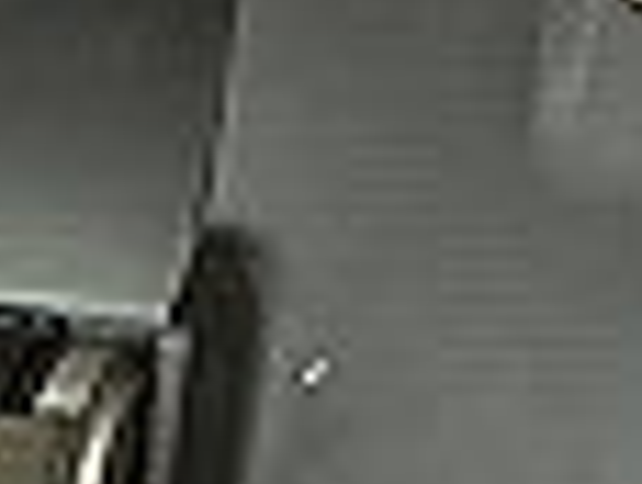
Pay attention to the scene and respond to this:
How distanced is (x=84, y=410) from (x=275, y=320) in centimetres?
10.1

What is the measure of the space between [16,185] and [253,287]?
0.447ft

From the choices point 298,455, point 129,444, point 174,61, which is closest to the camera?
point 129,444

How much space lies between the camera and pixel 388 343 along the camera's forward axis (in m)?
0.406

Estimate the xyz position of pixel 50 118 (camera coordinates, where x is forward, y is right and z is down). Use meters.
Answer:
(0.469, -0.127, -0.059)

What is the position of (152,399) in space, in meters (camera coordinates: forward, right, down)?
(0.371, -0.062, 0.059)

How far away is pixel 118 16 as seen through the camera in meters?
0.472

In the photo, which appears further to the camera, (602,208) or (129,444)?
(602,208)

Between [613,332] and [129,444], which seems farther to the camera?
[613,332]

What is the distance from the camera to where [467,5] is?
43.6 centimetres

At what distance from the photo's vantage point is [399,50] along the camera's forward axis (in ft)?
1.424

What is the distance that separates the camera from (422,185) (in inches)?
16.59

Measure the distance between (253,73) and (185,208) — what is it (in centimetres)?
6.5

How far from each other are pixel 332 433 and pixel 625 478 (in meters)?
0.105

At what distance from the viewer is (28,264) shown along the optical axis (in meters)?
0.459

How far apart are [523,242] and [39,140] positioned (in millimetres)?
220

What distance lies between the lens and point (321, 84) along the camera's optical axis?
434mm

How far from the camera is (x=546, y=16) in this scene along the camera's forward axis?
0.433m

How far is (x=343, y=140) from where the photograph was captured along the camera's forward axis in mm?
427

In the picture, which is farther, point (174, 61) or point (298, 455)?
point (174, 61)

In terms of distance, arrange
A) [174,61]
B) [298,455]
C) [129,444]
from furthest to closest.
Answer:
[174,61], [298,455], [129,444]

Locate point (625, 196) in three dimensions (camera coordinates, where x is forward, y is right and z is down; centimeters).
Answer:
(41.7, 11.2, -1.6)

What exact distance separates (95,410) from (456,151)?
180 millimetres
